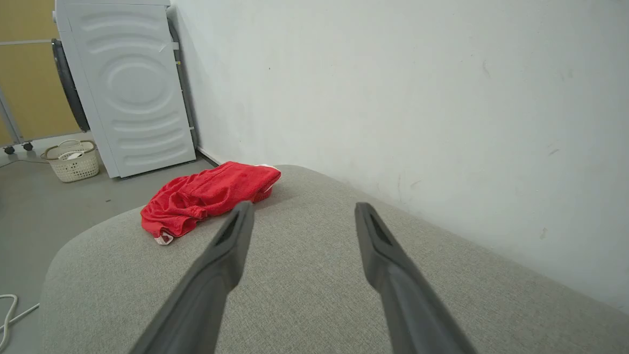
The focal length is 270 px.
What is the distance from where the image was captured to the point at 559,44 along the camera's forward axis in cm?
33.8

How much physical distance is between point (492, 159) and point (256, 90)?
0.79 metres

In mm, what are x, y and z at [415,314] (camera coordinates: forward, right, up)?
(65, 24, -33)

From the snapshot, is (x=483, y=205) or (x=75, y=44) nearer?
(x=483, y=205)

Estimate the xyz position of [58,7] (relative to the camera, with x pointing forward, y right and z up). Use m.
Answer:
(1.044, -1.103, 0.732)

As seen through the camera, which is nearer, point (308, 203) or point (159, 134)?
point (308, 203)

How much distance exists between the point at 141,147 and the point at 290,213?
1.39 meters

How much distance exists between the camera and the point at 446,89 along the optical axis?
0.47 m

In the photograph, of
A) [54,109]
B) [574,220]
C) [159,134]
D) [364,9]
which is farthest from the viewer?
[54,109]

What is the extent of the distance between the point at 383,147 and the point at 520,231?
0.29m

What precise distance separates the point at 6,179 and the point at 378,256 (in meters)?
2.53

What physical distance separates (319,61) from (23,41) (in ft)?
7.34

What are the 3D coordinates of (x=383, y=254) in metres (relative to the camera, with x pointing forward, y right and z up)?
(0.082, 0.021, -0.023)

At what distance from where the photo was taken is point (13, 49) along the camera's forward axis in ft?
5.13

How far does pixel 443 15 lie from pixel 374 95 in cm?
19.2

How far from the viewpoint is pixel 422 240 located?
1.247 ft

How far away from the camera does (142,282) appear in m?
0.31

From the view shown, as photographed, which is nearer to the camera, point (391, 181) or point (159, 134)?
point (391, 181)

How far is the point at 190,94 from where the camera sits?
157.0 cm

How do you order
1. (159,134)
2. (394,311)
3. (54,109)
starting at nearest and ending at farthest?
(394,311) < (159,134) < (54,109)

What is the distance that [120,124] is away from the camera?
1.35 meters

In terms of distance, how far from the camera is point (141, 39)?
1.31 m

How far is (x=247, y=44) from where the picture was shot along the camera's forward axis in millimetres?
925
